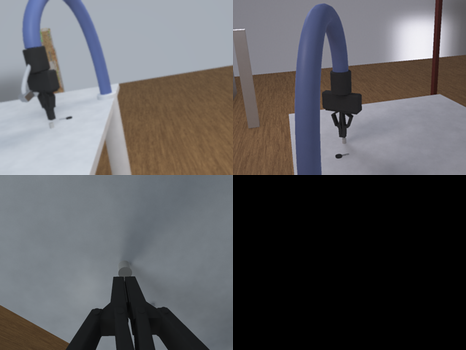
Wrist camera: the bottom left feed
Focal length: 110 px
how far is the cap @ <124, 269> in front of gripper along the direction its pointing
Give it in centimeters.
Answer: 1.1 cm
